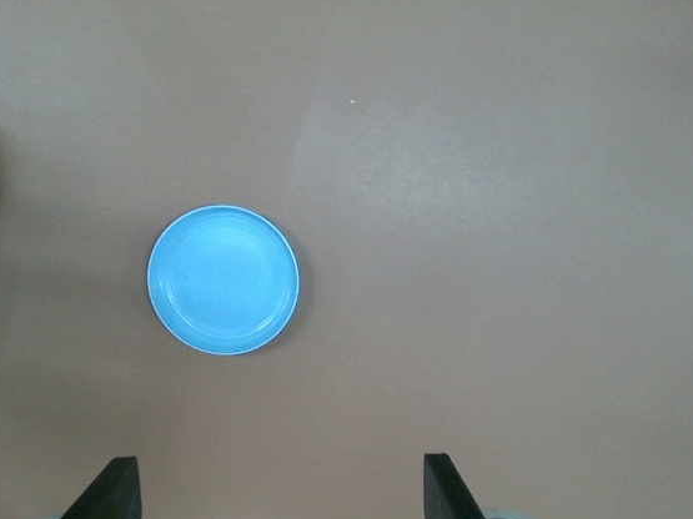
Edge to edge, the light-blue plate spans 0.198 m.
